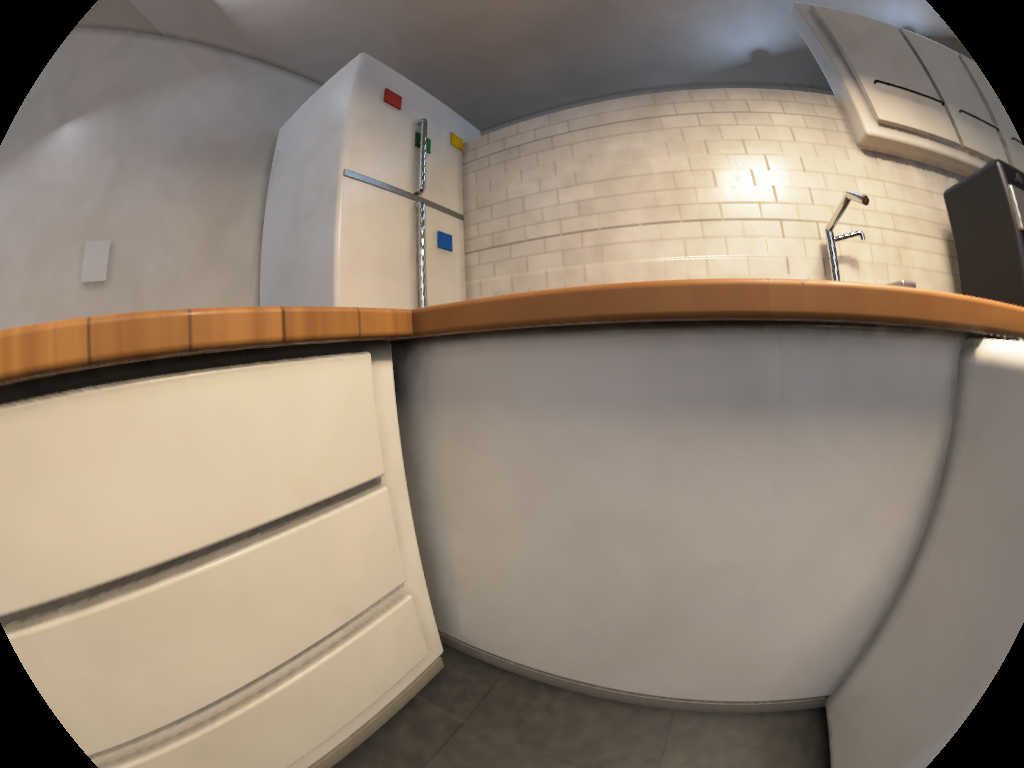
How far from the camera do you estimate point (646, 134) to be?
1034mm

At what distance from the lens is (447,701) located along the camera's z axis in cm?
57.0

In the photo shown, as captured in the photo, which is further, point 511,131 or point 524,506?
point 511,131

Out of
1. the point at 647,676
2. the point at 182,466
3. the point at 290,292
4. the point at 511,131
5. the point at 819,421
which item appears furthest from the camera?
the point at 511,131

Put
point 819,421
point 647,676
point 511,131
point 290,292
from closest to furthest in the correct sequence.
point 819,421
point 647,676
point 290,292
point 511,131

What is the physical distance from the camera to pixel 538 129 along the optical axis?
1.237m

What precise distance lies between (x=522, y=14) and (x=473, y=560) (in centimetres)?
231.0

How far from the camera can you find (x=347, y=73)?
83.9cm

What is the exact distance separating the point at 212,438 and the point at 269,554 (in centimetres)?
18.1

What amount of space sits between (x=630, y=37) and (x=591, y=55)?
0.923ft

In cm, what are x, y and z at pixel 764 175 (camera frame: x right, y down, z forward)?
(94.1, -77.7, 85.1)

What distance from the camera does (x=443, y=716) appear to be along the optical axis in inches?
20.52

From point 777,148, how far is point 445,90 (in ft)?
6.524

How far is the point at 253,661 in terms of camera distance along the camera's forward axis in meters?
0.274

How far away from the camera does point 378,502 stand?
54.2 centimetres

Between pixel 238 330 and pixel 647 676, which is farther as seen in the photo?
pixel 647 676

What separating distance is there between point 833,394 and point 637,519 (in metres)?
0.356

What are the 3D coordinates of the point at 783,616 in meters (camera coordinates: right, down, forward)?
(0.479, 0.410, 0.362)

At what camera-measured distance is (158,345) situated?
217 millimetres

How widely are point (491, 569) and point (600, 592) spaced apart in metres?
0.233

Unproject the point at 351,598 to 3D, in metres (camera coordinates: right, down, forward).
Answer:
(-0.278, 0.372, 0.463)

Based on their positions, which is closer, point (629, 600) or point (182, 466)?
point (182, 466)

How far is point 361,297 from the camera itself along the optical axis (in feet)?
3.312
